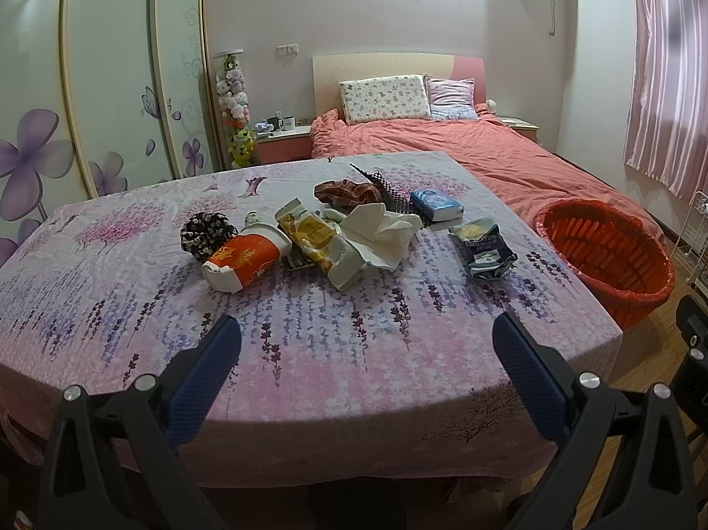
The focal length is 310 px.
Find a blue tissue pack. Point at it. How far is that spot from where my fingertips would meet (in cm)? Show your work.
Where the fingertips would meet: pixel (368, 315), depth ≈ 13.1 cm
Blue tissue pack: pixel (437, 204), depth ≈ 42.0 cm
Forward = object depth - fingertip depth = 42.0 - 13.1 = 28.9 cm
Right of the fingertips ≈ 9.7 cm
Down from the fingertips ≈ -7.8 cm
Straight-line distance = √(forward² + right² + down²) = √(28.9² + 9.7² + (-7.8)²) = 31.5 cm
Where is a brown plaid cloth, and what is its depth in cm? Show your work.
Location: (346, 192)
Edges: (314, 196), (381, 196)
Size in pixels = 381 - 314 = 67 px
Real size ≈ 9.1 cm
Distance = focal length × real size / size in pixels = 310 × 9.1 / 67 = 42.1 cm
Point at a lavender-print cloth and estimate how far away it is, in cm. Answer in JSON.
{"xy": [321, 358], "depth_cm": 23.9}
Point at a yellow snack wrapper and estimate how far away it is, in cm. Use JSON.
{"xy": [316, 241], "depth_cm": 34.4}
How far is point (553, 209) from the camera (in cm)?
47.1
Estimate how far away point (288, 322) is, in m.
0.273
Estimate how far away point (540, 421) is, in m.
0.067
